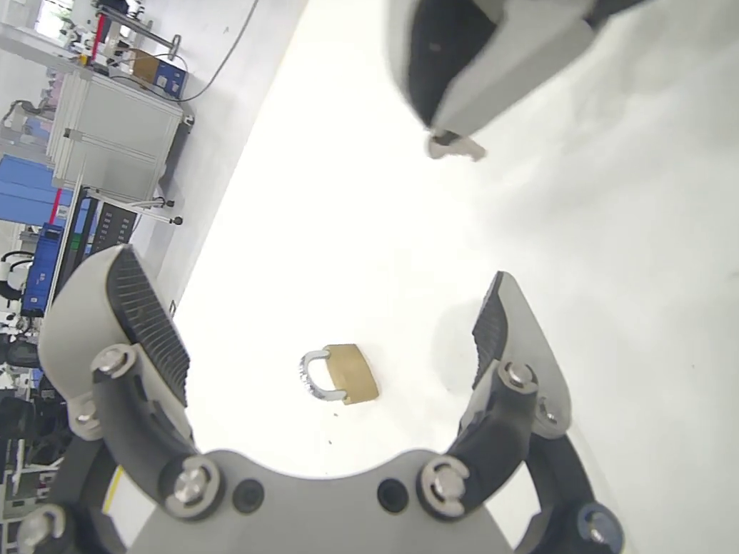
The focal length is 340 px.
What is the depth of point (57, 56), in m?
2.202
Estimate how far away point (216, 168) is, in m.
2.337
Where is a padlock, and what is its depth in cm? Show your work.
Pixel: (350, 376)
Edge pixels: (325, 345), (348, 404)
Apparent span = √((348 − 325)² + (404 − 345)²) = 63 px
Real span ≈ 4.5 cm
Distance = focal length × real span / apparent span = 340 × 4.5 / 63 = 24.3 cm
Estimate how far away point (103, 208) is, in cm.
238.4
